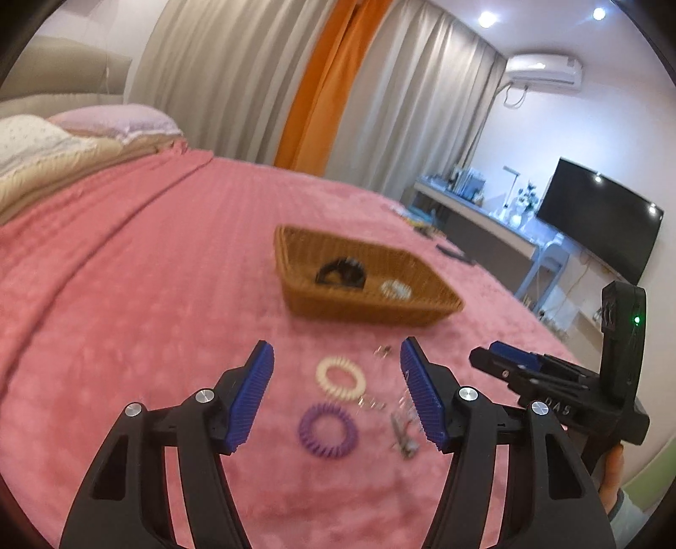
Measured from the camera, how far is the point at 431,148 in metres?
2.11

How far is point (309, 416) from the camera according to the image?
0.21m

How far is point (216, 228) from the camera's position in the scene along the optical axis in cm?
46.8

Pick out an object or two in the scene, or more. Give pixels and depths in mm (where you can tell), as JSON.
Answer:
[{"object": "brown wicker basket", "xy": [440, 306], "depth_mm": 347}, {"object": "purple coil tie", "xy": [328, 430]}, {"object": "silver clip", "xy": [404, 435], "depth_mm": 213}, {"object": "cream coil tie", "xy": [340, 376]}, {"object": "black hair clip", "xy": [340, 273], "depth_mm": 391}, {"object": "white coil tie", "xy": [396, 289]}]

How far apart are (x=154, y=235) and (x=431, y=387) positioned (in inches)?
18.64

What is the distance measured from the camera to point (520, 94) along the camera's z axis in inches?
60.64

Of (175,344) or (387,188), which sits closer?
(175,344)

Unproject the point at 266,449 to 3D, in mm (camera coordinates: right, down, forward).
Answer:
(-56, 133, 167)

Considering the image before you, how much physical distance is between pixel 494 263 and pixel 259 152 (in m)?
2.05

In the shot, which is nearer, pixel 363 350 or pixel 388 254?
pixel 363 350

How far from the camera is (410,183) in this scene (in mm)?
2266

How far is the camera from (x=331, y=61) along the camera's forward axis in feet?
4.89

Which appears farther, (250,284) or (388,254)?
(388,254)

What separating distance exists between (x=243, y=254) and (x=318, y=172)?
5.965ft

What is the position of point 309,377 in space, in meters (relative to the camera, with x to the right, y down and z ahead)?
(-0.029, 0.099, 0.248)

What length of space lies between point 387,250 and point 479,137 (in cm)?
251.7

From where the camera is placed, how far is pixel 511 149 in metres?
1.74

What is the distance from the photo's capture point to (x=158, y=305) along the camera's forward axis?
0.25m
